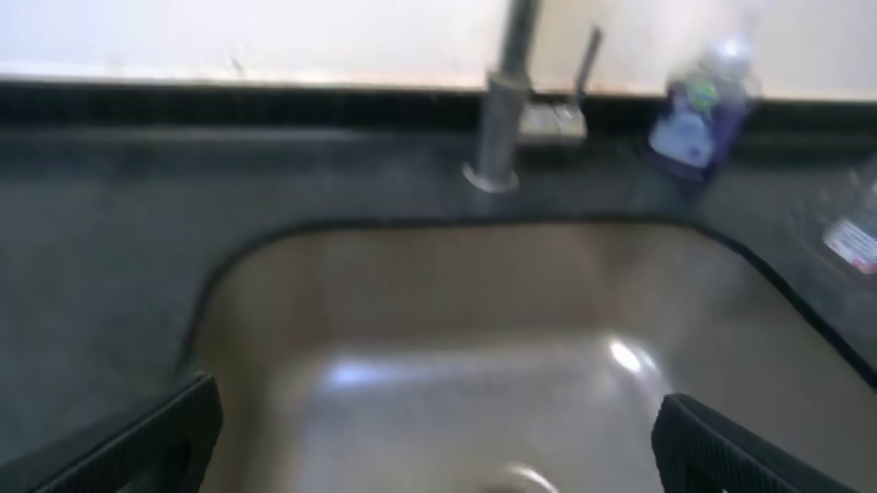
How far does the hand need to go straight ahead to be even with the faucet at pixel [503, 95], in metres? 0.297 metres.
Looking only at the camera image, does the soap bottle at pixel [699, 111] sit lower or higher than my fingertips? Higher.
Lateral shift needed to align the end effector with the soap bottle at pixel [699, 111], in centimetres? Right: 23.4 centimetres.
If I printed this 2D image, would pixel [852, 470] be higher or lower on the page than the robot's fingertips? Lower.
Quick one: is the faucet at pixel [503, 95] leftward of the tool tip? Nope.
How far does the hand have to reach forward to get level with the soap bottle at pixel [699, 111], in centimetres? 35.4 centimetres.
